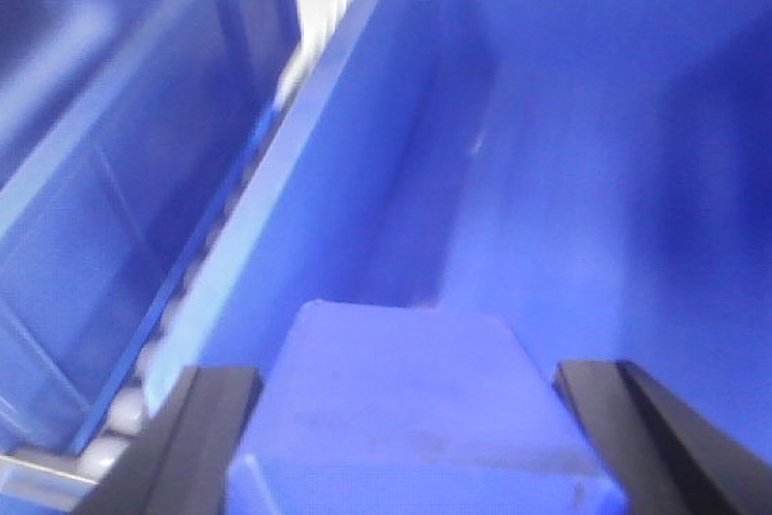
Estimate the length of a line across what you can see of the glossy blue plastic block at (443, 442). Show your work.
Physical size ≈ 3.7 cm
Edge pixels: (241, 442), (586, 442)
Apparent size = 586 − 241 = 345 px
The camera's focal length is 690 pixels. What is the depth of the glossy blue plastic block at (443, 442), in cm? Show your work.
Distance from the camera = focal length × physical size / apparent size = 690 × 3.7 / 345 = 7.4 cm
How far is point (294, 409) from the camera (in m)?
0.080
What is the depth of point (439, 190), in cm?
55.2
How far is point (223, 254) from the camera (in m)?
0.310
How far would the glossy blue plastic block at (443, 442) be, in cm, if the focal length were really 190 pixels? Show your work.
Distance from the camera = focal length × physical size / apparent size = 190 × 3.7 / 345 = 2.0 cm
